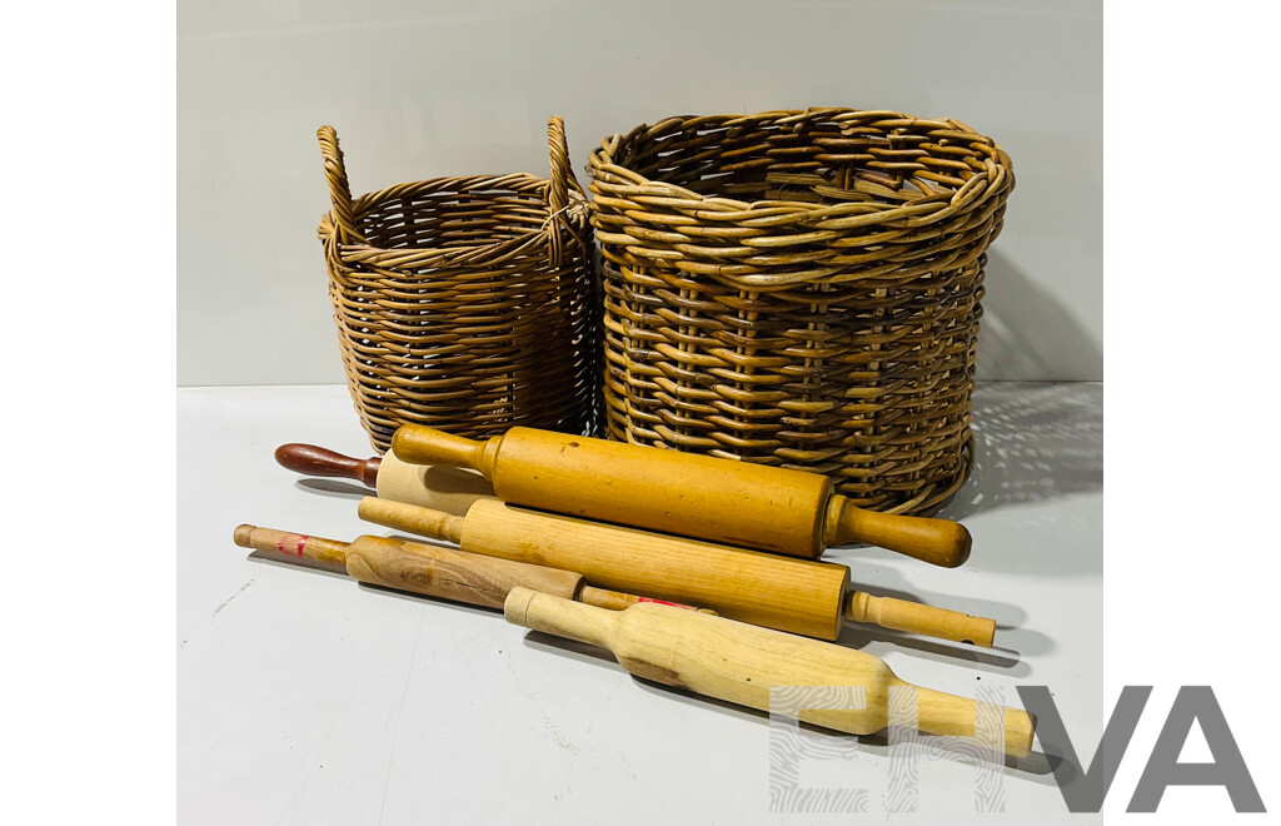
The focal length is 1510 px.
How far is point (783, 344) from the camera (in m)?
1.11
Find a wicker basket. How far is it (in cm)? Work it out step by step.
Position in the image: (802, 293)
Opposite edges: (591, 185), (971, 374)
Size in pixels = sqrt((971 - 591)^2 + (374 - 185)^2) = 424 px
Physical size: about 32.0 cm
Depth = focal length * physical size / size in pixels = 1510 * 32.0 / 424 = 114.0 cm
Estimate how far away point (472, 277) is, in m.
1.22
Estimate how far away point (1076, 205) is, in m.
1.44
